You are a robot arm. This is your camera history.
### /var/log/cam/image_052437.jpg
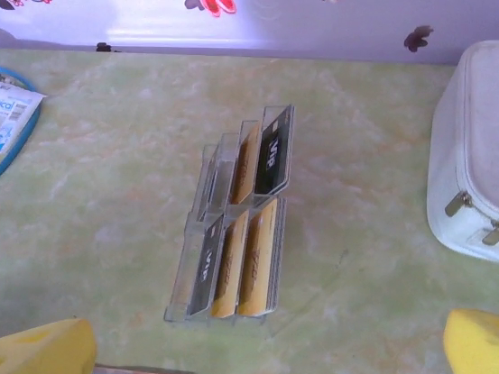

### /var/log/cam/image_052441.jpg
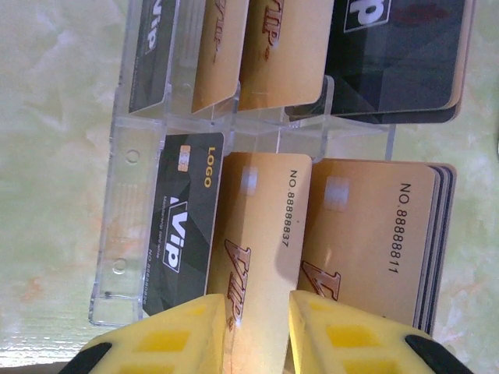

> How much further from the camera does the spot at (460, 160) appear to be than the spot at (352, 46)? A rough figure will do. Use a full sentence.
The spot at (460, 160) is farther from the camera than the spot at (352, 46) by 0.11 meters.
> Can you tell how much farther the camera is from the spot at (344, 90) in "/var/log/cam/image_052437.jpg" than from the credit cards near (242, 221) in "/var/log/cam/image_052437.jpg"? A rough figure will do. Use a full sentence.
Measured from the camera, the spot at (344, 90) in "/var/log/cam/image_052437.jpg" sits behind the credit cards near (242, 221) in "/var/log/cam/image_052437.jpg" by 0.17 meters.
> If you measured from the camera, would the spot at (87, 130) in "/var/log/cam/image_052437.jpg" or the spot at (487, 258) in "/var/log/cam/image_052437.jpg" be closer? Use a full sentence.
Comparing how far the spot at (87, 130) in "/var/log/cam/image_052437.jpg" and the spot at (487, 258) in "/var/log/cam/image_052437.jpg" are from the camera, the nearer is the spot at (487, 258) in "/var/log/cam/image_052437.jpg".
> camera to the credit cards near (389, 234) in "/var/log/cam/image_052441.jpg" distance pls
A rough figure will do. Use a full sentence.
The image puts the credit cards near (389, 234) in "/var/log/cam/image_052441.jpg" at a depth of 0.08 meters.
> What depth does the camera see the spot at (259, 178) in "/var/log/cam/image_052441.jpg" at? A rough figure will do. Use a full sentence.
In camera coordinates, the spot at (259, 178) in "/var/log/cam/image_052441.jpg" has a depth of 0.12 meters.
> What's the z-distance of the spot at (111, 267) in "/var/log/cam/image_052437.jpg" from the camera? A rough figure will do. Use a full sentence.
The range from the camera to the spot at (111, 267) in "/var/log/cam/image_052437.jpg" is 0.38 meters.
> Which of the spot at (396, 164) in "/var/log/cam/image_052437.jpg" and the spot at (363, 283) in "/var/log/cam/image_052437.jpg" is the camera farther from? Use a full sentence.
Looking at the spot at (396, 164) in "/var/log/cam/image_052437.jpg" and the spot at (363, 283) in "/var/log/cam/image_052437.jpg", the one further back is the spot at (396, 164) in "/var/log/cam/image_052437.jpg".
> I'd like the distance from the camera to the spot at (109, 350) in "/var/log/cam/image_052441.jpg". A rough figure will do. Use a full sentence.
Relative to the camera, the spot at (109, 350) in "/var/log/cam/image_052441.jpg" sits at a depth of 0.06 meters.
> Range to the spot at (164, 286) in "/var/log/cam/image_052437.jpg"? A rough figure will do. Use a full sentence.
The z-distance from the camera to the spot at (164, 286) in "/var/log/cam/image_052437.jpg" is 0.36 meters.
